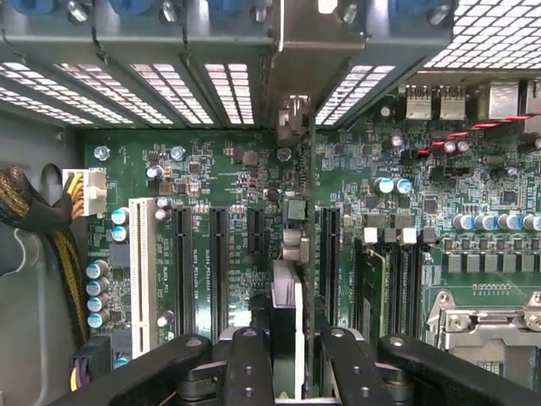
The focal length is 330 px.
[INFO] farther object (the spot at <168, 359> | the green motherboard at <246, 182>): green motherboard at <246, 182>
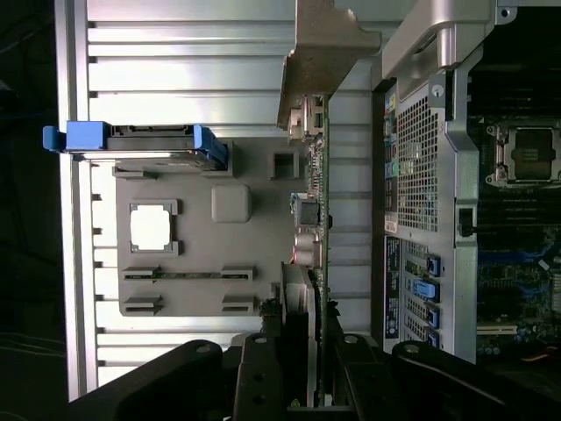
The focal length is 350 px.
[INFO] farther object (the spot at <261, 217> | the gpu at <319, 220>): spot at <261, 217>
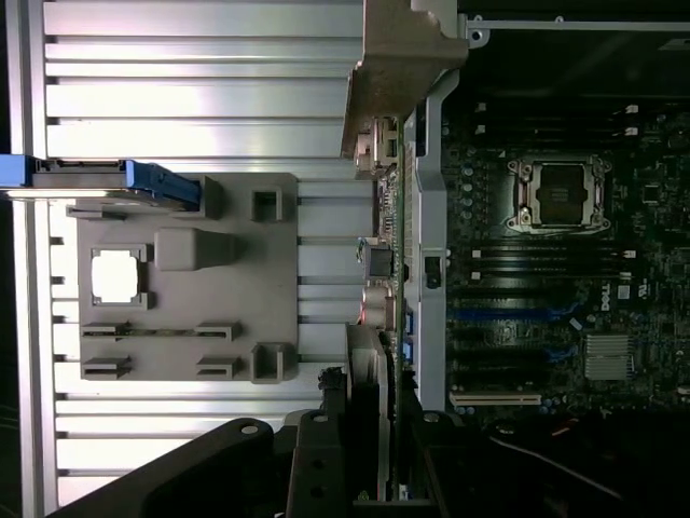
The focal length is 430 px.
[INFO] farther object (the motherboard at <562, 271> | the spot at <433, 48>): motherboard at <562, 271>
